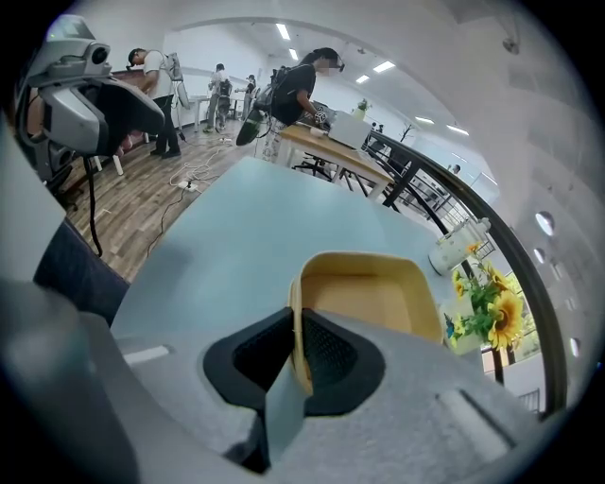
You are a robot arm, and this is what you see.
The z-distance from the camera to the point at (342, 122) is 93.1 centimetres.
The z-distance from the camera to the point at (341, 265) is 14.2 centimetres.
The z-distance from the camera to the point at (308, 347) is 9.0 centimetres.
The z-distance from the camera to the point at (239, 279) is 15.9 centimetres.
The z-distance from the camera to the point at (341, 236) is 26.7 centimetres.
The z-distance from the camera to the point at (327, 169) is 230.5 centimetres.
